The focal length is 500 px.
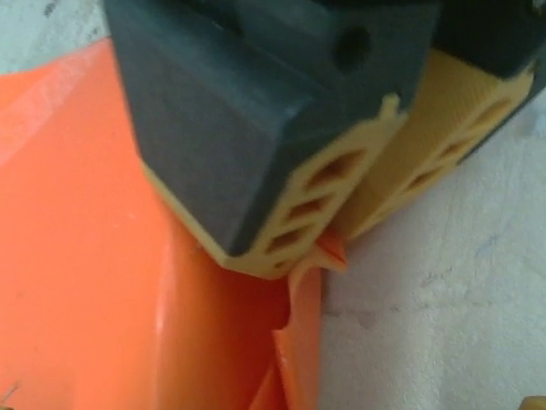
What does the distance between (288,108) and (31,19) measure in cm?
37.5

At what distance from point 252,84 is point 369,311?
0.11 meters

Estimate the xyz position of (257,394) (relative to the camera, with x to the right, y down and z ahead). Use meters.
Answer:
(-0.004, 0.050, 0.127)

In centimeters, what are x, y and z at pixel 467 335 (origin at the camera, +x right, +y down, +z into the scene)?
(5.7, 3.8, 14.5)

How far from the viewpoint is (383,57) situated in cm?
6.6

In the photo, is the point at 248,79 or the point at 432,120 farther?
the point at 432,120

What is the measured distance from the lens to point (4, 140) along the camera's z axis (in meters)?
0.17

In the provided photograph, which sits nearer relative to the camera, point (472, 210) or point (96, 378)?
point (96, 378)

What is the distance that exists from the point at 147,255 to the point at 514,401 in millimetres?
106

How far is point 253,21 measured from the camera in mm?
70

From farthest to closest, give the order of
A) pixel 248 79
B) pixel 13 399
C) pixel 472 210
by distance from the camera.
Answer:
pixel 472 210 → pixel 13 399 → pixel 248 79

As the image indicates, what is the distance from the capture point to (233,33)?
0.08m

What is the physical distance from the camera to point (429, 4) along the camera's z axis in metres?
0.07

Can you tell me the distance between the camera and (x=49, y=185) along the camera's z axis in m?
0.15

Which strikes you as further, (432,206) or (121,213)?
(432,206)

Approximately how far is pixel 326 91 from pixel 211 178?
28 mm

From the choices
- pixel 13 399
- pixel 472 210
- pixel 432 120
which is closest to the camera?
pixel 432 120

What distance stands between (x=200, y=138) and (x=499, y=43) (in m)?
0.06

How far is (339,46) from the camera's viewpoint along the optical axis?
0.207ft

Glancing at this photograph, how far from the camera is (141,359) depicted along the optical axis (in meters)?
0.11

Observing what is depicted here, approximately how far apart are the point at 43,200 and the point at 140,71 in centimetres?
7.5

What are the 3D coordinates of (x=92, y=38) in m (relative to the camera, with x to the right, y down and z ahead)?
(-0.113, -0.103, 0.313)

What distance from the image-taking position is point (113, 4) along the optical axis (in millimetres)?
93
